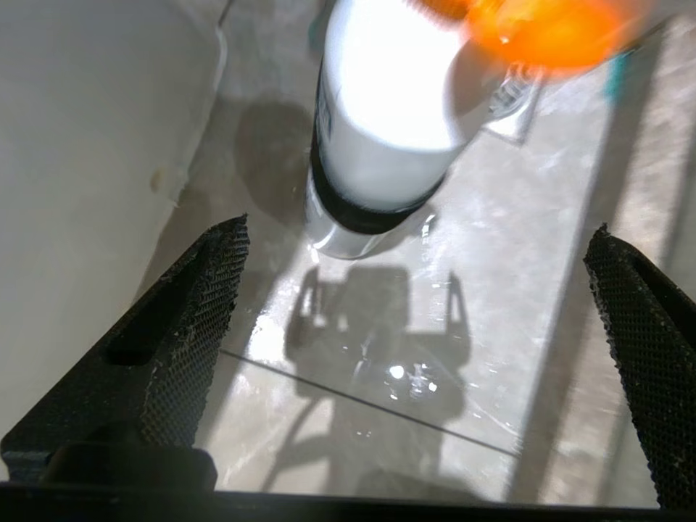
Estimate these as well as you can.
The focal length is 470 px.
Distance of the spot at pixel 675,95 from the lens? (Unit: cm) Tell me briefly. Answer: It's 35.6 centimetres away.
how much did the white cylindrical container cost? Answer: Can't tell the price from the photo.
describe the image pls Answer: Two black textured gripper fingers reach toward a white cylindrical container with a black band, with a blurry orange object near the top and shadows on a glossy grey surface.
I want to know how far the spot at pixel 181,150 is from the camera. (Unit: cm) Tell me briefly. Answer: Estimated at 33.3 centimetres.
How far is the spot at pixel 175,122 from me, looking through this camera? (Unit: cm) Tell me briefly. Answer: 31.5 centimetres, roughly.
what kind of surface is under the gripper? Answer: shiny grey floor or tile-like surface
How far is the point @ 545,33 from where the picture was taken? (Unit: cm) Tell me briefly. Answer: I'd say 8.5 centimetres.
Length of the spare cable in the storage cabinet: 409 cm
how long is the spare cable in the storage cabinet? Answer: The spare cable is 409 cm long.
